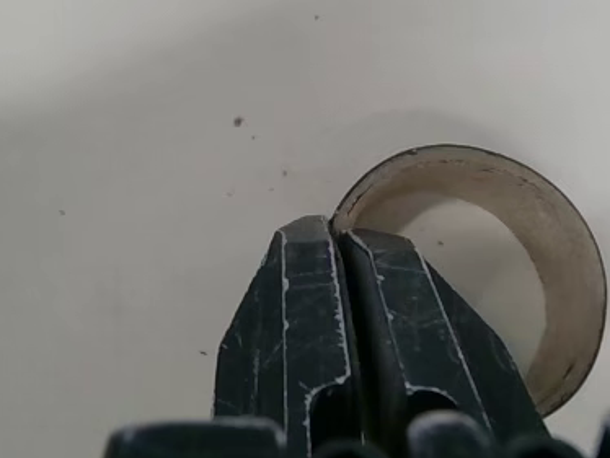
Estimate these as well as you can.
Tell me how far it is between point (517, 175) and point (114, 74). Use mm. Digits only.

85

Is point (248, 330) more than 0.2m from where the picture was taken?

Nope.

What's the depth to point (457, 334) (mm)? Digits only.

72

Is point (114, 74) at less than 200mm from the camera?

Yep.

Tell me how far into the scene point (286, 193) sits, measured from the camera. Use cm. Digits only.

12.7

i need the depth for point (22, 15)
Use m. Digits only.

0.133

